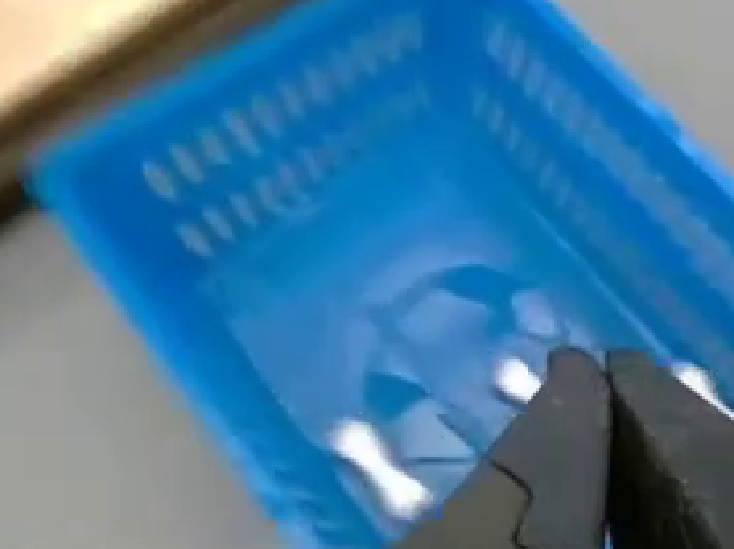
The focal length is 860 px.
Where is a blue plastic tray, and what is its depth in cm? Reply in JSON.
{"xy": [400, 204], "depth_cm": 23.0}
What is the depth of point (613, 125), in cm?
19.4
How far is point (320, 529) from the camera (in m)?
0.16
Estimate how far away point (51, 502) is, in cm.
19.3
